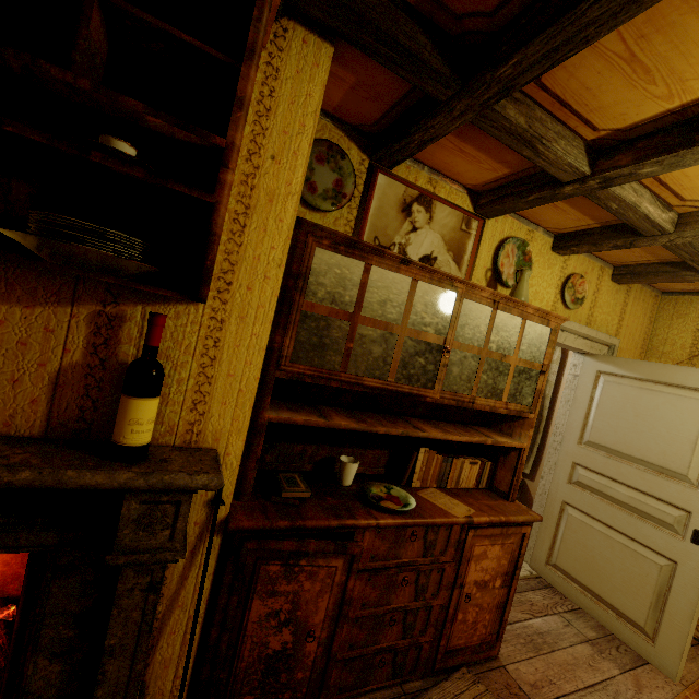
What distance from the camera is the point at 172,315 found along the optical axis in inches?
48.1

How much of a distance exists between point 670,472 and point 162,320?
3.42m

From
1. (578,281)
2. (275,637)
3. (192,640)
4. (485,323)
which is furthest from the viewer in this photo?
(578,281)

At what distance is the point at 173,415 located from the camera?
1.27 metres

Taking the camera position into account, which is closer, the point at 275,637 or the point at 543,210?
the point at 275,637

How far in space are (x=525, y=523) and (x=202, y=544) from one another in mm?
1868

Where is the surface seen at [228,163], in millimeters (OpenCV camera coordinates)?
(-333, -514, 964)

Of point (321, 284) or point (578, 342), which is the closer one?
point (321, 284)

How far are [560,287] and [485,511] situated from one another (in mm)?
1937

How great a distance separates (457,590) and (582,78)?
2477 mm

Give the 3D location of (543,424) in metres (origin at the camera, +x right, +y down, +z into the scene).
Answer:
(2.37, 0.91, 4.27)

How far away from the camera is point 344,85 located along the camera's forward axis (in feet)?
5.47

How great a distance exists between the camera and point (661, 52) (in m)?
1.16

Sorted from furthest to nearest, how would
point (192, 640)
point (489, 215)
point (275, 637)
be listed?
point (489, 215) → point (275, 637) → point (192, 640)

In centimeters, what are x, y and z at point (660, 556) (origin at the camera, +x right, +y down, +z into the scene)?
(224, 149, 252)

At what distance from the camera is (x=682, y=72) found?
3.98ft

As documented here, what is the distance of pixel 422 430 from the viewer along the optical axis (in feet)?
6.33

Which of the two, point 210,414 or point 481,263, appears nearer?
point 210,414

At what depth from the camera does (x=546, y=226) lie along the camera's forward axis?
2.66 m

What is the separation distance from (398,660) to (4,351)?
7.44 ft

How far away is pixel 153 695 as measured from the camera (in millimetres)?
1371

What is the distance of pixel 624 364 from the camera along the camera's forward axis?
116 inches

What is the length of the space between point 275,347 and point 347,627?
1403 millimetres
